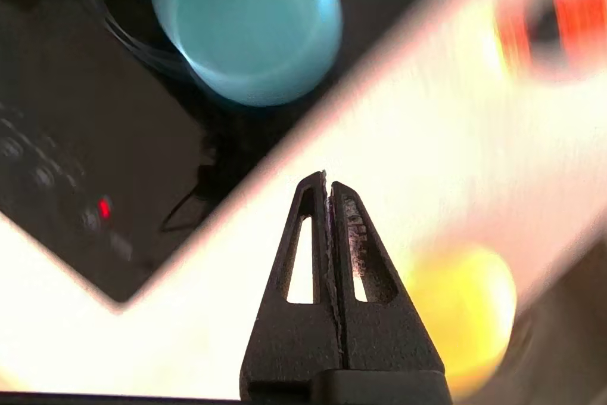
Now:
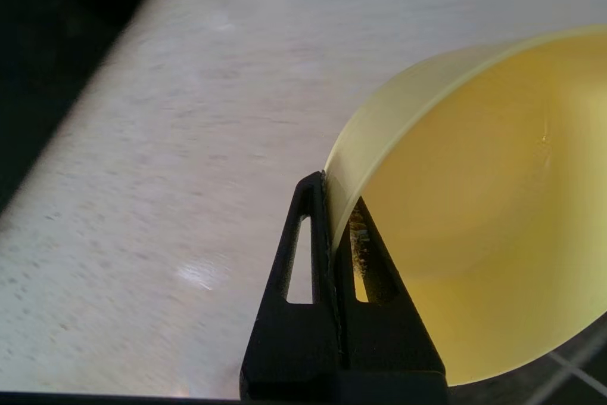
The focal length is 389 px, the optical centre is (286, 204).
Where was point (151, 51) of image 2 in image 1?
[304, 145]
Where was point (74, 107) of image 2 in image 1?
[260, 168]
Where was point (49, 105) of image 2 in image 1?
[248, 166]
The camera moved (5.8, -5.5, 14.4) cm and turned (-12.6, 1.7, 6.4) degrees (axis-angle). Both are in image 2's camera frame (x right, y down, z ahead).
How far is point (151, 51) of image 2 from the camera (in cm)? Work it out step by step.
Same point in image 1: (304, 145)
Lens distortion: small
Without the rotation = (304, 145) rotated by (12.6, -1.7, -6.4) degrees = (281, 52)
Parallax in x = 281 − 151 = 130 px
Pixels from centre = 281 − 286 = -5 px
Depth = (focal length × move right − pixels from centre × move ahead) / parallax = (389 × 5.8 − (-5) × 14.4) / 130 = (2256.2 − (-72)) / 130 = 2328.2 / 130 = 17.9 cm
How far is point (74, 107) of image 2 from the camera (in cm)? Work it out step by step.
Same point in image 1: (260, 168)
Lens distortion: small
Without the rotation = (260, 168) rotated by (12.6, -1.7, -6.4) degrees = (238, 82)
Parallax in x = 238 − 74 = 164 px
Pixels from centre = 238 − 286 = -48 px
Depth = (focal length × move right − pixels from centre × move ahead) / parallax = (389 × 5.8 − (-48) × 14.4) / 164 = (2256.2 − (-691.2)) / 164 = 2947.4 / 164 = 18.0 cm
